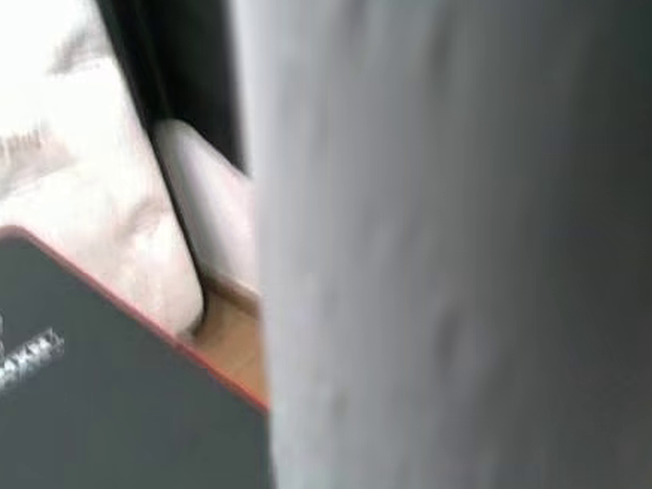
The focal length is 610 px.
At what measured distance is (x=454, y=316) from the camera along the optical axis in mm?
75

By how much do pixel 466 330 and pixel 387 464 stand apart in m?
0.030

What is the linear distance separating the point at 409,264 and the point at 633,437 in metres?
0.036

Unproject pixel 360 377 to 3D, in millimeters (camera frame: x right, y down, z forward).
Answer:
(5, 20, 91)

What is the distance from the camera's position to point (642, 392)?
0.072m

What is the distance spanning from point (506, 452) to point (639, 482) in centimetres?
1.9

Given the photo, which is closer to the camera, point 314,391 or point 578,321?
point 578,321

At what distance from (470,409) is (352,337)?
0.020 metres

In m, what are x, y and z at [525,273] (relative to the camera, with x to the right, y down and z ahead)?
(0.023, 0.003, 0.068)

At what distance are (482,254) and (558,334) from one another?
0.013m

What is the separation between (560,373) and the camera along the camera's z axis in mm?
72

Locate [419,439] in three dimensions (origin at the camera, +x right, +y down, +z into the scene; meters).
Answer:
(0.014, 0.028, 0.086)

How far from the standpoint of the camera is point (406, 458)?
0.089 metres

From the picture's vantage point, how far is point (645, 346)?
6.9 centimetres

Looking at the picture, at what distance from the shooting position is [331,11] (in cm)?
10.8

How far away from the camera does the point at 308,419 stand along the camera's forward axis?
104mm

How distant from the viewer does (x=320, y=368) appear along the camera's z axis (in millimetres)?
98

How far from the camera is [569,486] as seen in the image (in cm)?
7.9

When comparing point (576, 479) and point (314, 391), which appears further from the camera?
point (314, 391)

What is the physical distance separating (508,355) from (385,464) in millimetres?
31
